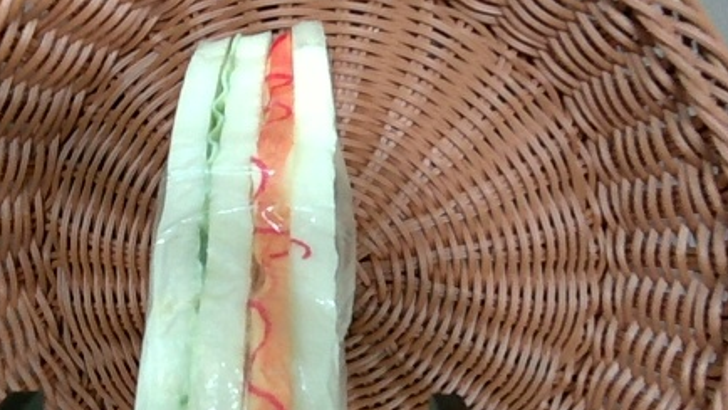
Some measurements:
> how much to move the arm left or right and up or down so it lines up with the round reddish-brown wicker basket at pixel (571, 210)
Right 4.7 in, up 1.3 in.
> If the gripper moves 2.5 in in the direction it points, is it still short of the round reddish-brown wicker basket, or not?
Yep.
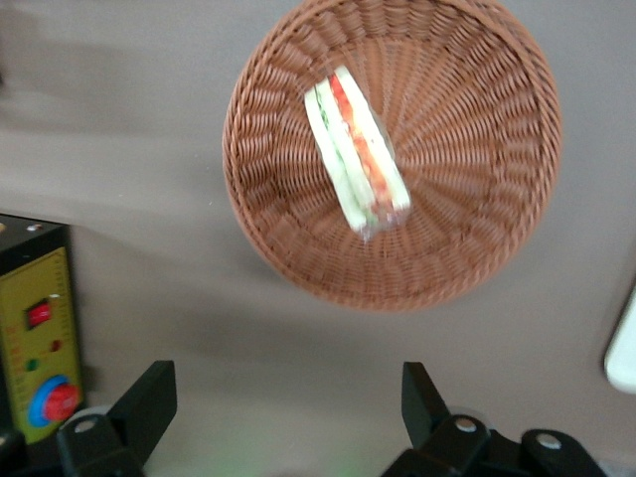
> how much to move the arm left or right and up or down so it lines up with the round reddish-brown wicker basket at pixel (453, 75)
Right 5.2 in, up 6.8 in.
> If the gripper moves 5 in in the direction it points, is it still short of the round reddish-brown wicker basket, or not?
Yep.
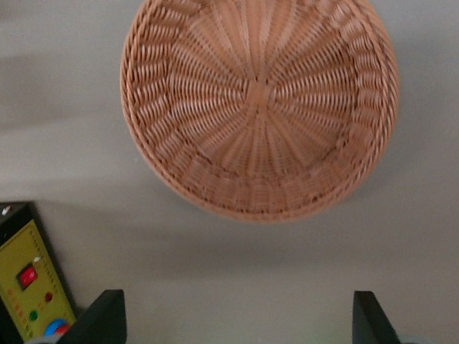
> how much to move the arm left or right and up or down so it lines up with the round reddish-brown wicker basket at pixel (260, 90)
Right 0.1 in, up 3.9 in.
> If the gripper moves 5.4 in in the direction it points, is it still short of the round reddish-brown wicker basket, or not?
Yep.
